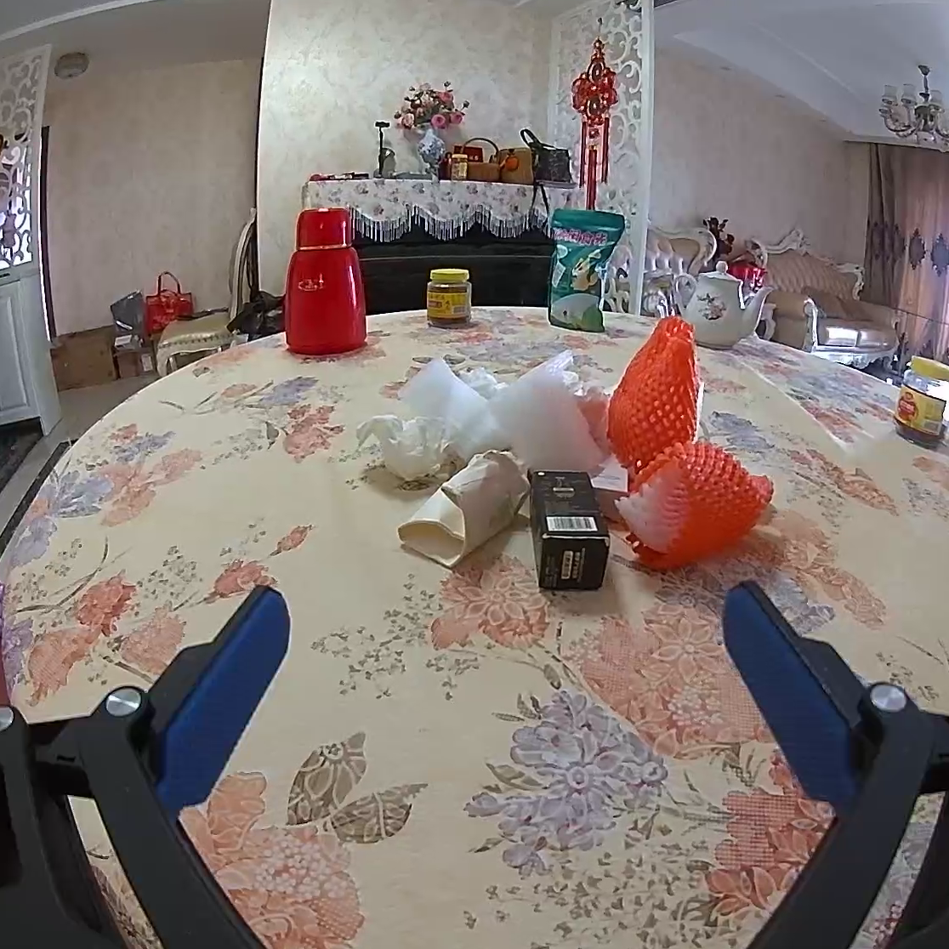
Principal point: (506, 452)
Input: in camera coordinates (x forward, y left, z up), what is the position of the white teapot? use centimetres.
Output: (91.4, -41.1, 25.8)
